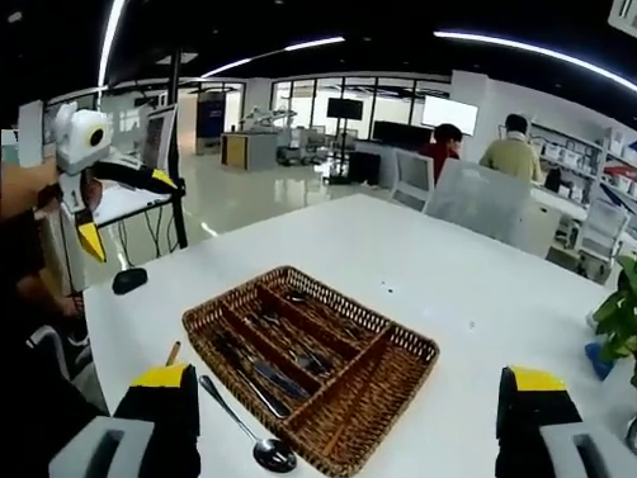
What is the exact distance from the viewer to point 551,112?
3066mm

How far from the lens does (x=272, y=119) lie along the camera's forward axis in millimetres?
5525

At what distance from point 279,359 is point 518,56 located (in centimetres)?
503.0

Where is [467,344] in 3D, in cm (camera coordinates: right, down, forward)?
(29.4, 21.0, 44.4)

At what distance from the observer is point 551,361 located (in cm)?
36.4

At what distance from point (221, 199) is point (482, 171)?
11.051 ft

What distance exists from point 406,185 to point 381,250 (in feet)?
4.815

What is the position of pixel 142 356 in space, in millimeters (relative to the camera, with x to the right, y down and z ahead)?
(-308, 195, 355)

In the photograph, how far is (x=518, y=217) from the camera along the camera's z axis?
0.934 meters

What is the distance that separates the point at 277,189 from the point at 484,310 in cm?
394.1

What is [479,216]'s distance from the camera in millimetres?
1070

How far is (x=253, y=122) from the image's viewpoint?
5.515 m

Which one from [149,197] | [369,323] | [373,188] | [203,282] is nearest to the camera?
[369,323]

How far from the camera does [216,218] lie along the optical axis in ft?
9.919

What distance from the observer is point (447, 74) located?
4.392 m

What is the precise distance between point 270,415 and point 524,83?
582.3 centimetres

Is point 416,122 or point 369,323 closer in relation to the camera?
point 369,323

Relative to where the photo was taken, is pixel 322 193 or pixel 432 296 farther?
pixel 322 193

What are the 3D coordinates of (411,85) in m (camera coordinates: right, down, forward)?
(1.993, -3.481, 5.031)

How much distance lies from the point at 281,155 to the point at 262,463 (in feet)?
19.681

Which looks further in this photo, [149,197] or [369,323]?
[149,197]

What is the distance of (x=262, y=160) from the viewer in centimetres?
520.8

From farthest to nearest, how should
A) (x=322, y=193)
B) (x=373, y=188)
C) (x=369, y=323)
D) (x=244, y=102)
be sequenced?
1. (x=244, y=102)
2. (x=373, y=188)
3. (x=322, y=193)
4. (x=369, y=323)
